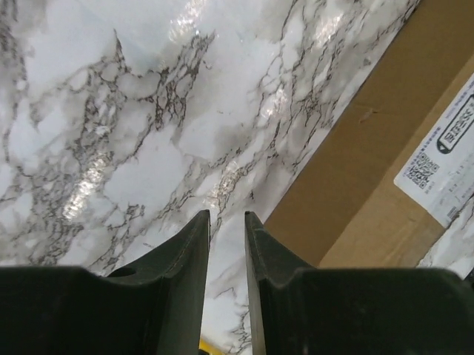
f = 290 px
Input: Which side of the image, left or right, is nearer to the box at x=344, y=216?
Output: right
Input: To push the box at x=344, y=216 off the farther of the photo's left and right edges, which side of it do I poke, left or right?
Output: right
